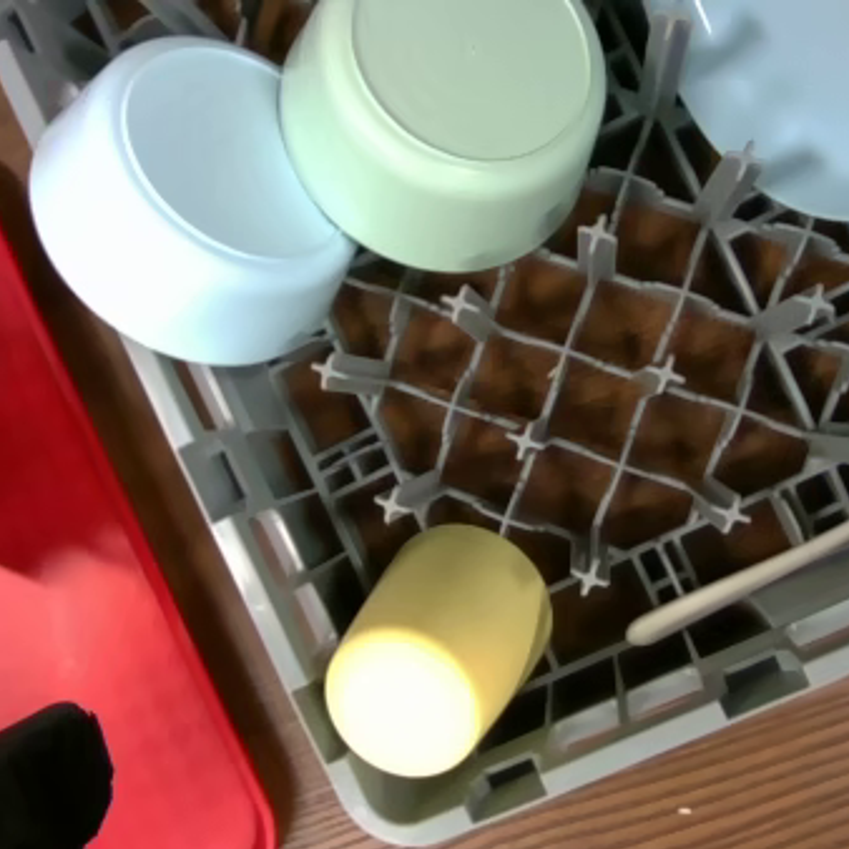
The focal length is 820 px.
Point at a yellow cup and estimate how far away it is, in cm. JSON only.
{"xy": [443, 644], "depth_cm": 27.0}
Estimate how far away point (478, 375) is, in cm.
36.4
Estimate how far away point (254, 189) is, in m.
0.28
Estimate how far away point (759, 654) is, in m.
0.29
